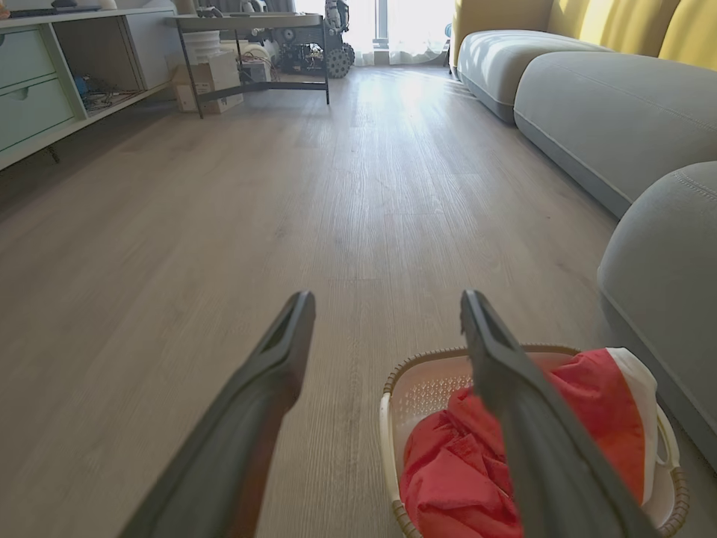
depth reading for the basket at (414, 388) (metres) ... 0.48
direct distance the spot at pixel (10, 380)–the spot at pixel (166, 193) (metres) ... 0.75
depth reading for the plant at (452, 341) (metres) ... Not visible
